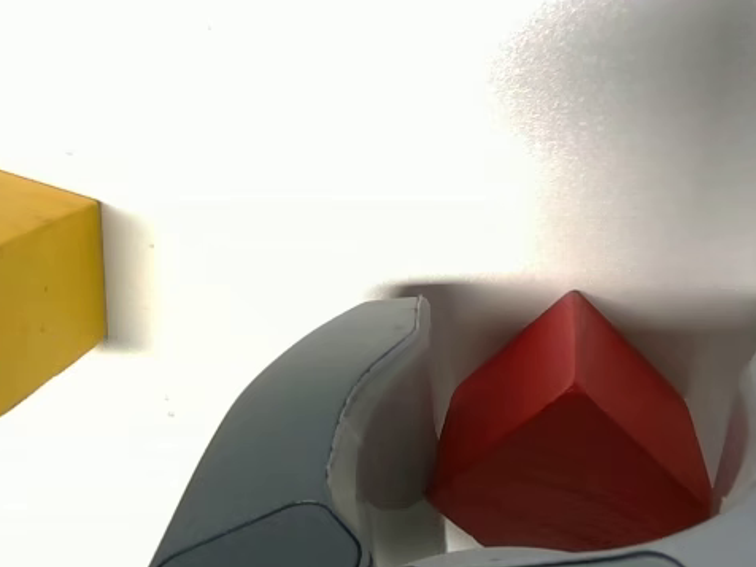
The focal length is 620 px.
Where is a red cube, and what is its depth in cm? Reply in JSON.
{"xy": [574, 431], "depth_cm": 10.7}
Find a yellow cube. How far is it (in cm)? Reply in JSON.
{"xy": [8, 283], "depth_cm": 13.0}
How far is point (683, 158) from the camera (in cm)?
11.9
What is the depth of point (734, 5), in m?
0.105
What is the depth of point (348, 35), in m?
0.120
